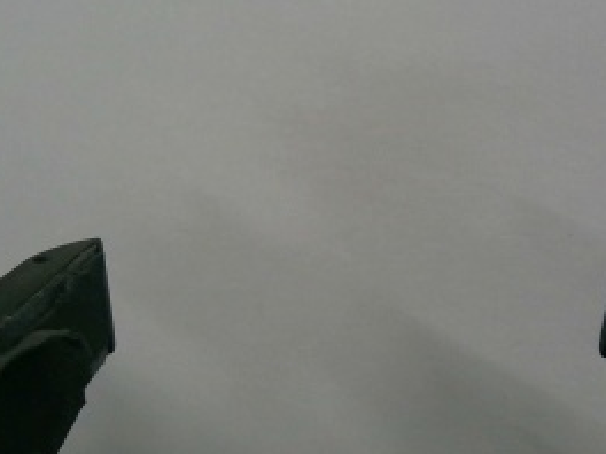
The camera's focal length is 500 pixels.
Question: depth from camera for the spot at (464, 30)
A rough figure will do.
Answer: approximately 18 centimetres

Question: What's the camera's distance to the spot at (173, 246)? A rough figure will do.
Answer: approximately 16 centimetres

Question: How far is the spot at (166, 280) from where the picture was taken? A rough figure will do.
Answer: approximately 16 centimetres

